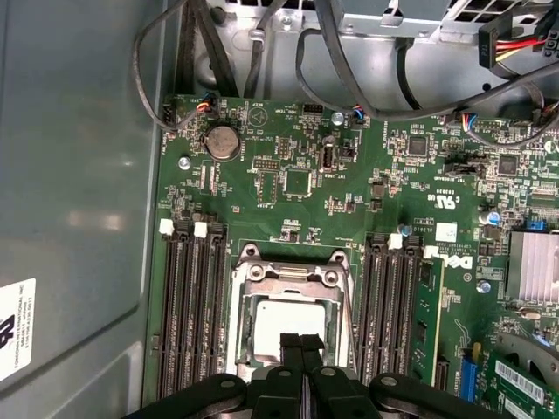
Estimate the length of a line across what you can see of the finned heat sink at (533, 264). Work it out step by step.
Physical span ≈ 4.1 cm
Edge pixels: (532, 300), (535, 232)
Apparent span = √((535 − 532)² + (300 − 232)²) = 68 px
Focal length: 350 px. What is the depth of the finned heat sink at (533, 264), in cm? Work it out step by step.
Depth = focal length × physical span ÷ apparent span = 350 × 4.1 ÷ 68 = 21.1 cm
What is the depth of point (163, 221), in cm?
20.2
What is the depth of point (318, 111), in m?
0.21
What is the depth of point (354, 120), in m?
0.22
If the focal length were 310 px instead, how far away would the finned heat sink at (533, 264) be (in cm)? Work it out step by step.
Depth = focal length × physical span ÷ apparent span = 310 × 4.1 ÷ 68 = 18.7 cm
